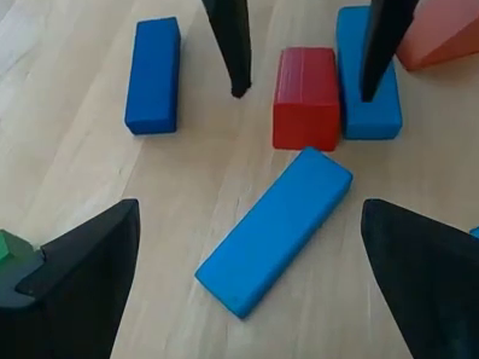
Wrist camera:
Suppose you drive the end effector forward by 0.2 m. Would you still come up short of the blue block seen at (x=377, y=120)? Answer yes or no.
no
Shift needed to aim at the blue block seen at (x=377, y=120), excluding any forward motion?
right by 0.065 m; up by 0.009 m
